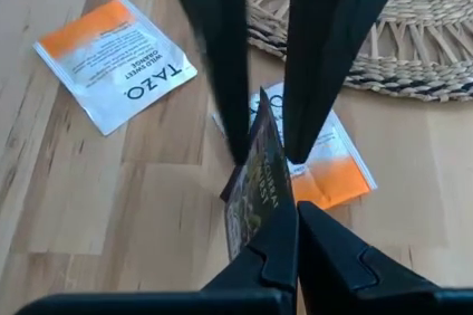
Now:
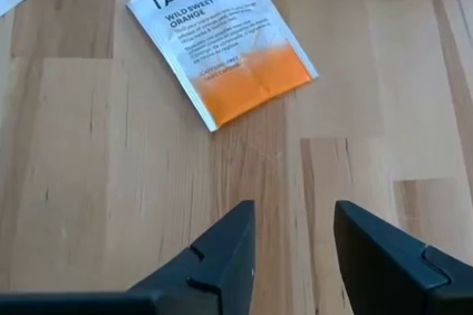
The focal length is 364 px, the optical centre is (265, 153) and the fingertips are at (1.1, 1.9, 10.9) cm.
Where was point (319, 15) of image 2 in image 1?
[382, 128]
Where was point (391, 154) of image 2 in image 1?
[455, 264]
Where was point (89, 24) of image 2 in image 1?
[184, 135]
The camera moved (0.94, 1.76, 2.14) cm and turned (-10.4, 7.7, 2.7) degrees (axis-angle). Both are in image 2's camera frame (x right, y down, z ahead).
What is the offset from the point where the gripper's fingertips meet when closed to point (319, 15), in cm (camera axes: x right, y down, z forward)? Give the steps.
Same point in image 1: (382, 128)
Lens distortion: small
Corrected for the turn = (382, 128) rotated by (10.4, -7.7, -2.7) degrees = (330, 58)
Disparity in y = 58 − 15 = 43 px
Pixels from centre = 58 − 153 = -95 px
Depth = (focal length × move down − pixels from centre × move ahead) / disparity = (364 × 1.76 − (-95) × 2.14) / 43 = (640.64 − (-203.3)) / 43 = 843.94 / 43 = 19.6 cm
Right of the camera = (x − centre x) × depth / focal length = (319 − 265) × 19.6 / 364 = 2.9 cm
Down from the camera = (y − centre y) × depth / focal length = (15 − 153) × 19.6 / 364 = -7.4 cm
From the fingertips = (right, down, depth) − fingertips = (2.9, -7.4, 19.6) − (1.1, 1.9, 10.9) = (1.8, -9.3, 8.7) cm
Is that point where the fingertips would close? no
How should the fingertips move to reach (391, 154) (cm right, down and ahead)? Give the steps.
Same point in image 1: (455, 264)
Lens distortion: small
Corrected for the turn = (455, 264) rotated by (10.4, -7.7, -2.7) degrees = (394, 184)
Disparity in y = 184 − 154 = 30 px
Pixels from centre = 184 − 153 = 31 px
Depth = (focal length × move down − pixels from centre × move ahead) / disparity = (364 × 1.76 − 31 × 2.14) / 30 = (640.64 − 66.34) / 30 = 574.3 / 30 = 19.1 cm
Right of the camera = (x − centre x) × depth / focal length = (391 − 265) × 19.1 / 364 = 6.6 cm
Down from the camera = (y − centre y) × depth / focal length = (154 − 153) × 19.1 / 364 = 0.1 cm
From the fingertips = (right, down, depth) − fingertips = (6.6, 0.1, 19.1) − (1.1, 1.9, 10.9) = (5.5, -1.8, 8.2) cm
Is that point where the fingertips would close? no
